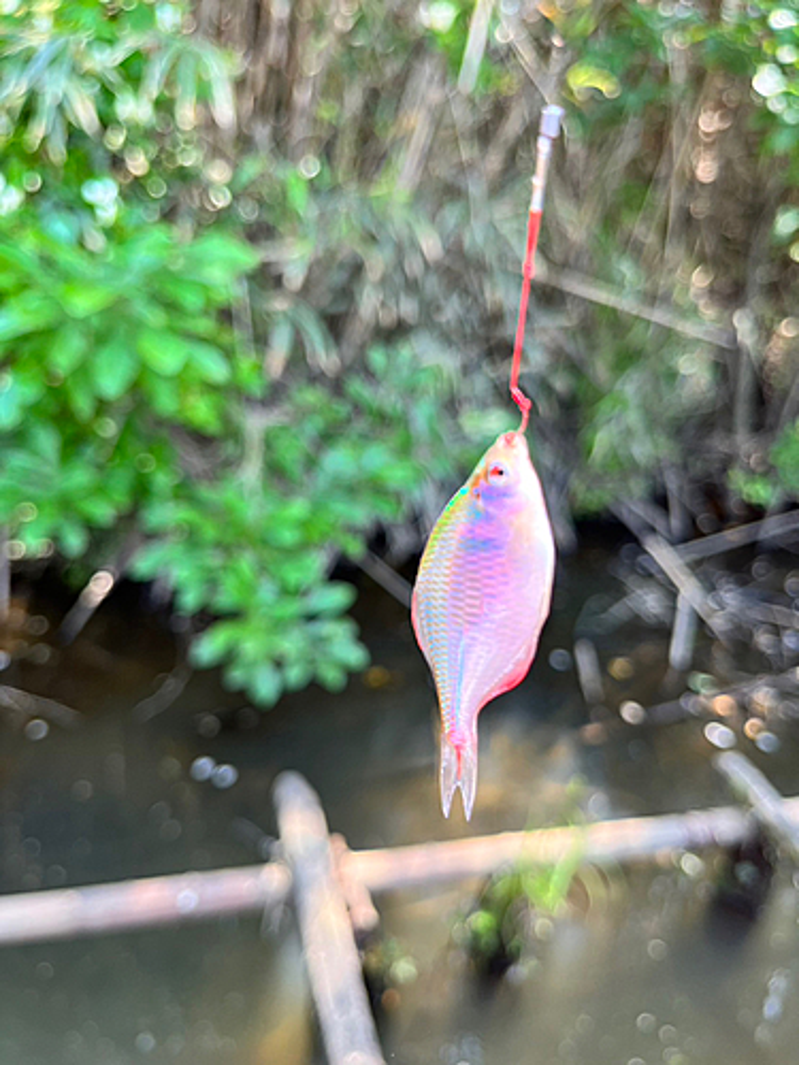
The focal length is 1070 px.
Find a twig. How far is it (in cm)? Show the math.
Position in the image: (631, 305)
Endpoints: (537, 269), (736, 343)
Span in pixels = √((736 - 537)² + (343 - 269)²) = 212 px
True span ≈ 32.0 cm
Depth = focal length × true span / span in pixels = 1070 × 32.0 / 212 = 161.5 cm
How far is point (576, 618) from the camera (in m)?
1.85
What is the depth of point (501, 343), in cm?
176.2
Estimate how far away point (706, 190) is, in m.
1.79
